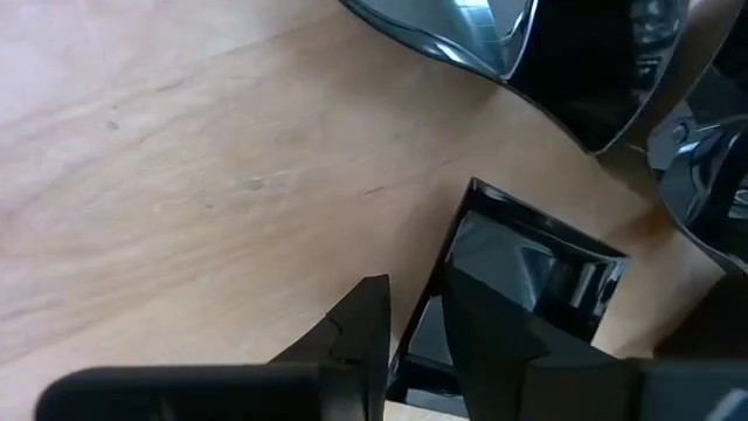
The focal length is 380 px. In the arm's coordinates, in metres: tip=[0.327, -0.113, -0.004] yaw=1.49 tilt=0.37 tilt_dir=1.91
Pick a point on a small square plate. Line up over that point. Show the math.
Small square plate: at (532, 269)
Spot straight below the gripper: (405, 275)
Error right in the image ~ 0.043 m
Error up in the image ~ -0.002 m
Image right, in the arm's axes = (cos(yaw), sin(yaw)) = (cos(1.49), sin(1.49)) = (0.081, 0.997)
Image up, in the arm's axes = (-sin(yaw), cos(yaw)) = (-0.997, 0.081)
Move = error right * image right + error up * image up = 0.043 * (0.081, 0.997) + (-0.002) * (-0.997, 0.081) = (0.005, 0.043) m
Goal = tip + move = (0.327, -0.113) + (0.005, 0.043) = (0.332, -0.070) m
Distance to move = sqrt(0.005**2 + 0.043**2) = 0.043 m
Lined up to begin with (within 0.02 m)? 0.043 >= 0.02, so no
